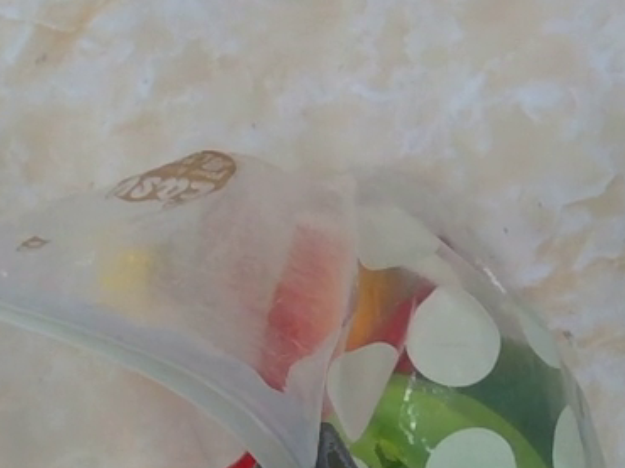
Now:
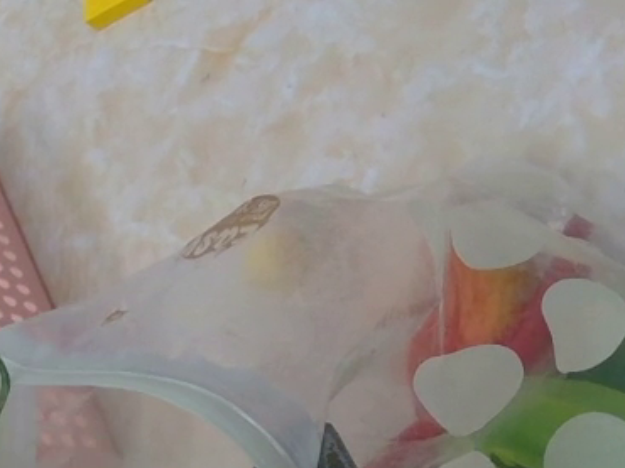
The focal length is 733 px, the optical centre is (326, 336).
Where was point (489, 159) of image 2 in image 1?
[368, 186]
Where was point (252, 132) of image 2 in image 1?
[100, 128]
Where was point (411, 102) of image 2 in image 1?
[284, 115]
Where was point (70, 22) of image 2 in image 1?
out of view
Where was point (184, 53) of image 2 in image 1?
[14, 25]
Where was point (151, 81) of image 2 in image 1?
out of view
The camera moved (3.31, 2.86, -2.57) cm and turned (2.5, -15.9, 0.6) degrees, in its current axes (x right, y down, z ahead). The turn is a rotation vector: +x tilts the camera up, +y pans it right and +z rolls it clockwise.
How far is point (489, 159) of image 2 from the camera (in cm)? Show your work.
Match in image 1: (368, 186)
Lens distortion: small
Without the rotation = (368, 186) rotated by (-2.5, 15.9, -0.6) degrees = (578, 210)
Parallax in x = 578 − 489 = 89 px
Pixels from centre = 578 − 326 = 252 px
Depth = (focal length × move right − pixels from centre × move ahead) ÷ parallax = (733 × 3.31 − 252 × (-2.57)) ÷ 89 = (2426.23 − (-647.64)) ÷ 89 = 3073.87 ÷ 89 = 34.5 cm
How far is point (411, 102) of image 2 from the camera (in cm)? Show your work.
Match in image 1: (284, 115)
Lens distortion: small
Without the rotation = (284, 115) rotated by (-2.5, 15.9, -0.6) degrees = (487, 144)
Parallax in x = 487 − 411 = 76 px
Pixels from centre = 487 − 326 = 161 px
Depth = (focal length × move right − pixels from centre × move ahead) ÷ parallax = (733 × 3.31 − 161 × (-2.57)) ÷ 76 = (2426.23 − (-413.77)) ÷ 76 = 2840 ÷ 76 = 37.4 cm
